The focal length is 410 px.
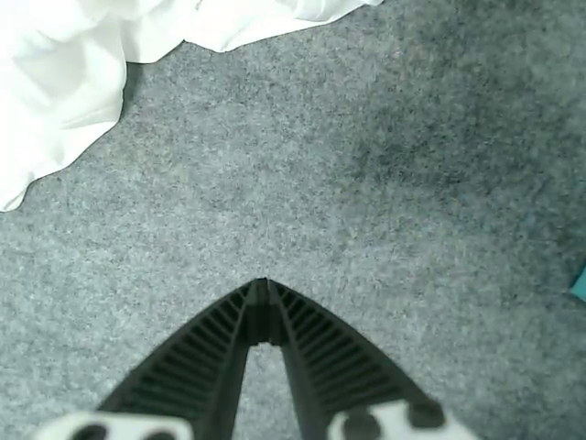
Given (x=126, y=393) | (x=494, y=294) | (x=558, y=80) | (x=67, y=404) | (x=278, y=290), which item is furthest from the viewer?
(x=67, y=404)

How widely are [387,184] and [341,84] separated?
0.169 ft

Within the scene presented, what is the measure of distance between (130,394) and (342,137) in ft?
0.48

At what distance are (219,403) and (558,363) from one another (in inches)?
7.80

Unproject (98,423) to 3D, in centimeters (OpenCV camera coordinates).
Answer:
(-3.4, 3.5, 7.2)

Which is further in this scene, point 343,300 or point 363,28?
point 343,300

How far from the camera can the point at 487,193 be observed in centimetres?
19.5

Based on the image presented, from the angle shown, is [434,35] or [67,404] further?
[67,404]

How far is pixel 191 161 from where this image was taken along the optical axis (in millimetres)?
203

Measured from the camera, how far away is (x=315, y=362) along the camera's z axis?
93 millimetres

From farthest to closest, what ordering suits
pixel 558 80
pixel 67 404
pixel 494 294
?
pixel 67 404, pixel 494 294, pixel 558 80

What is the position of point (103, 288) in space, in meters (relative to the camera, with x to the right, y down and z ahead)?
(-0.099, 0.035, 0.219)

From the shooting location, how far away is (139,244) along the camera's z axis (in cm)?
21.3

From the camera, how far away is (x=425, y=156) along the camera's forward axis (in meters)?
0.19

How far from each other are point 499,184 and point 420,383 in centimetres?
10.9

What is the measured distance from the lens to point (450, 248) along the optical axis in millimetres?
202

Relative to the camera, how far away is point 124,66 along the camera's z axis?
0.605ft

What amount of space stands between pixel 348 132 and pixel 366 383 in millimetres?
133

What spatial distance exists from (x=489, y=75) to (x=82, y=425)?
0.20m

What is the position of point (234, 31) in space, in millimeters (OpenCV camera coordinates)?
(-25, -84, 183)

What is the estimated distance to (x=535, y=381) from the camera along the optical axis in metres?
0.21

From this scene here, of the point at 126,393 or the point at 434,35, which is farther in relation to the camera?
the point at 434,35

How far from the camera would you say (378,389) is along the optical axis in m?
0.08
